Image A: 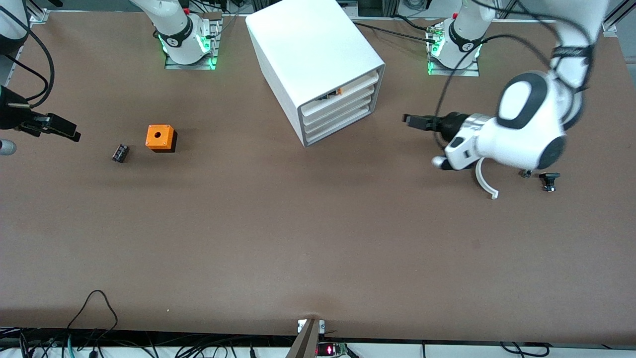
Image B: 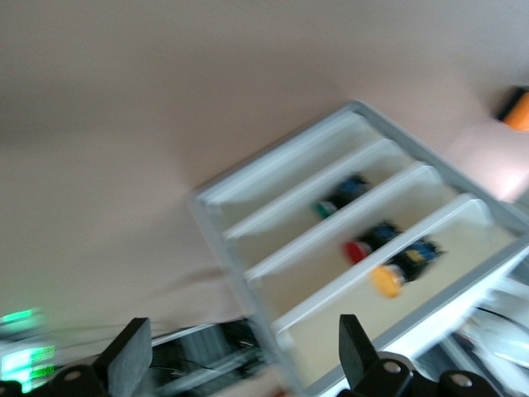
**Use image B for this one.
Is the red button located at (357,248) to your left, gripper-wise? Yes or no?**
no

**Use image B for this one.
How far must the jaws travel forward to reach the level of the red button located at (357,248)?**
About 21.0 cm.

